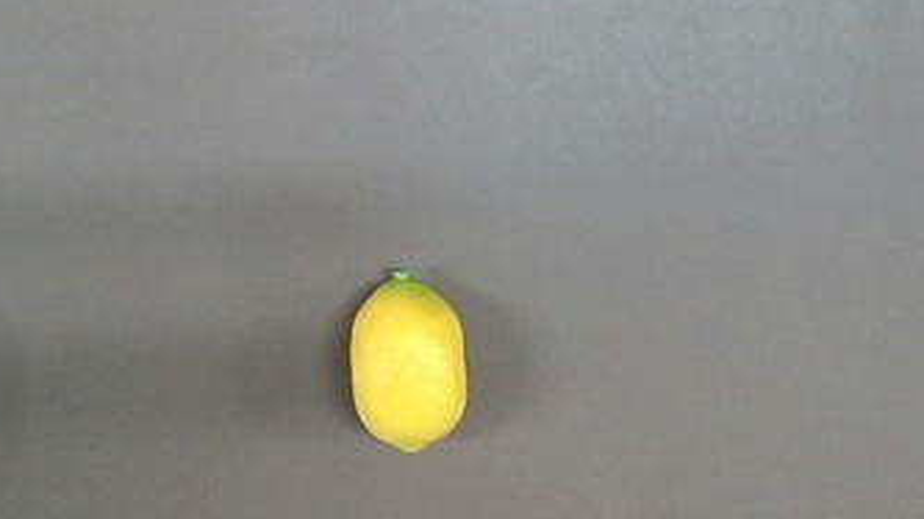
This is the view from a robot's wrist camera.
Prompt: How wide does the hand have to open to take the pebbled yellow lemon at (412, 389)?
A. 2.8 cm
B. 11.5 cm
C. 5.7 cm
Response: C

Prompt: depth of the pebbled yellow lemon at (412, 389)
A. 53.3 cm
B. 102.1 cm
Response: A

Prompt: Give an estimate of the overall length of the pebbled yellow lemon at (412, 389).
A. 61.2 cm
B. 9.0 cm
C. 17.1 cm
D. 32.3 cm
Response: B

